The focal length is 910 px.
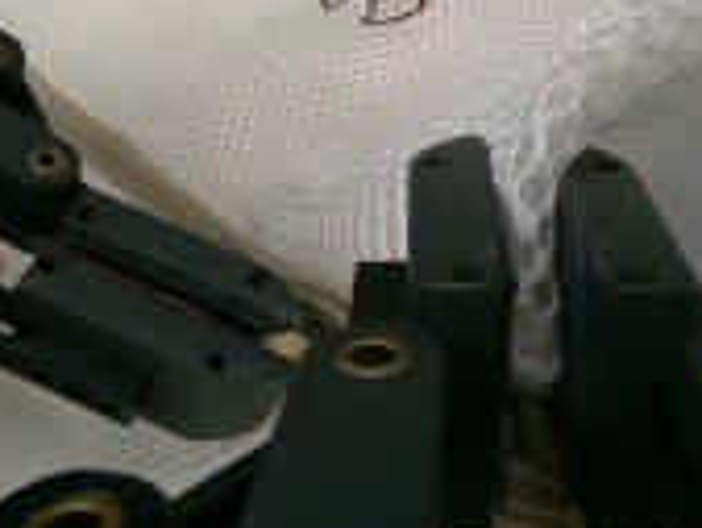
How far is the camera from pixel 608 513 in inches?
3.15

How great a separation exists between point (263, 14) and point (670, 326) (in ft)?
0.771

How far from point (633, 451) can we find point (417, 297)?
0.90 inches

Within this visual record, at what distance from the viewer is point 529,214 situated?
0.098 meters

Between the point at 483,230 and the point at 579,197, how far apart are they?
11 millimetres

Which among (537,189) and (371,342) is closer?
(371,342)

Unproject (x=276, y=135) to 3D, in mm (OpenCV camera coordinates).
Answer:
(-20, -36, 249)

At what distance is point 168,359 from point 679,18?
0.286ft

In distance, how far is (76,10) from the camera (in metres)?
0.333

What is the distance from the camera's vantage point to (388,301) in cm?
8.8

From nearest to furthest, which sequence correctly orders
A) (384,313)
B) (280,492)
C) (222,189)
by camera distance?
(280,492) < (384,313) < (222,189)

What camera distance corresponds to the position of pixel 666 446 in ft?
0.250

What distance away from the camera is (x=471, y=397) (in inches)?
3.21

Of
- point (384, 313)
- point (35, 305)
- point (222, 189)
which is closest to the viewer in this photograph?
point (384, 313)

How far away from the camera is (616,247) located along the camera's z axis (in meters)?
0.080

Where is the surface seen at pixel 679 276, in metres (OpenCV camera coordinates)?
(0.028, 0.001, 0.075)

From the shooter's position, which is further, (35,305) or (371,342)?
(35,305)

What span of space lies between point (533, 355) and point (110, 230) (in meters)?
0.082

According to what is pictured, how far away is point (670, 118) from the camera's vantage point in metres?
0.131

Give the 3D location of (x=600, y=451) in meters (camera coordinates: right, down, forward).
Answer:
(0.022, 0.016, 0.078)

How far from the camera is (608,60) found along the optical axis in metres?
0.112
